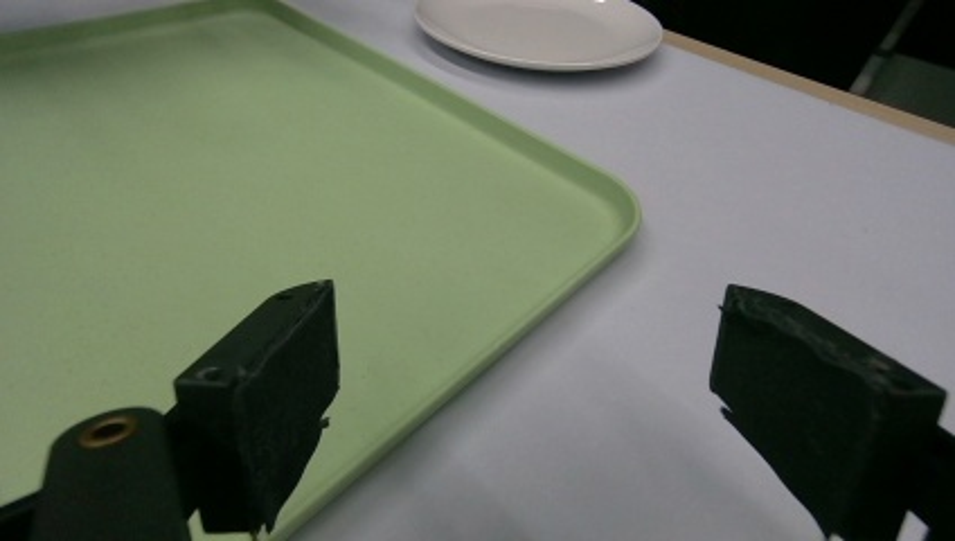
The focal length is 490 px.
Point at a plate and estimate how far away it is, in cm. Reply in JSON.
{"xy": [534, 34], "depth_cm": 40.0}
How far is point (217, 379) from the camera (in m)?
0.063
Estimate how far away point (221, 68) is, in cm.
32.6
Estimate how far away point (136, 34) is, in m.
0.353
